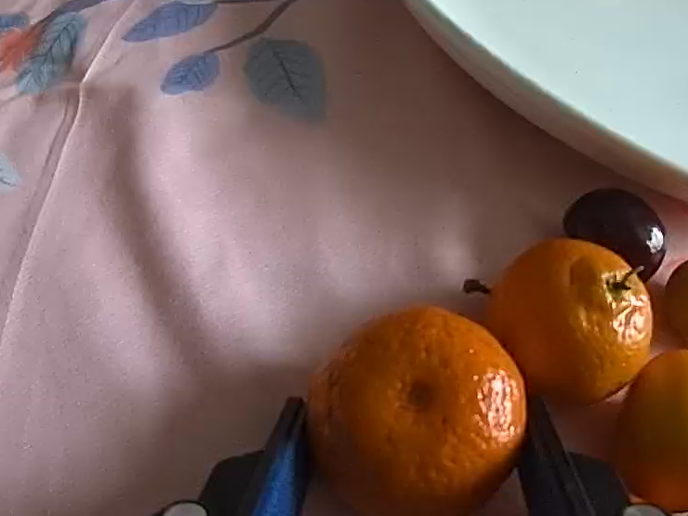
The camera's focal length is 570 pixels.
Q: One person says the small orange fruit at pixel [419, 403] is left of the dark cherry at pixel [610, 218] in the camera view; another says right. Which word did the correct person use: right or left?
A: Left
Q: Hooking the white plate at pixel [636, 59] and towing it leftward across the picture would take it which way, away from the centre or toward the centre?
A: Toward the centre
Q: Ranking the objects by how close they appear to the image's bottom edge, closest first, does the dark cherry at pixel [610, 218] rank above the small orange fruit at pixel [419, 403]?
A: No
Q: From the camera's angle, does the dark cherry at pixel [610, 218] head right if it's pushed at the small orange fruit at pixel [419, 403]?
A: No
